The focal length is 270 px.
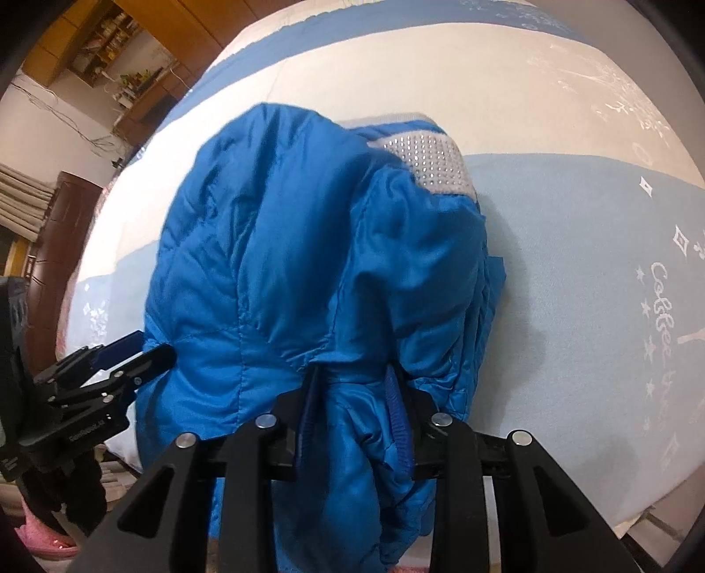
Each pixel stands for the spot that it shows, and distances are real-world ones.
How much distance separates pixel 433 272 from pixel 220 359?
0.385 ft

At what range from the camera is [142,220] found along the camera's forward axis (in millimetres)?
355

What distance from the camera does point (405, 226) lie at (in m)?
0.096

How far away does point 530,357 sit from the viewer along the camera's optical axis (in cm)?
12.6

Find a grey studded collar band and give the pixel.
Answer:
[428,163]

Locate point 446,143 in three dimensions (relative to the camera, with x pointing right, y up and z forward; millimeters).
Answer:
(47, 77, 115)

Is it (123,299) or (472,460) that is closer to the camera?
(472,460)

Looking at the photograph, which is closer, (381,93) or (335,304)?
(335,304)

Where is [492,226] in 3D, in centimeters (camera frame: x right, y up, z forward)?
(9.2, 4.6, 15.7)

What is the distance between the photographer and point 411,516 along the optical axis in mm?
91

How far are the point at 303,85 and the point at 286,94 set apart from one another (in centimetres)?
2.6

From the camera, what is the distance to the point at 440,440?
7.0 cm

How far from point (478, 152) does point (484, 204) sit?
0.050 metres

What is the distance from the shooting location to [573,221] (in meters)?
0.136

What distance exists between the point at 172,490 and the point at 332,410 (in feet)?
0.244

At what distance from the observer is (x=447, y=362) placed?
0.110 metres

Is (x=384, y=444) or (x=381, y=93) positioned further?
(x=381, y=93)

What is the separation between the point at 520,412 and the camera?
119 mm
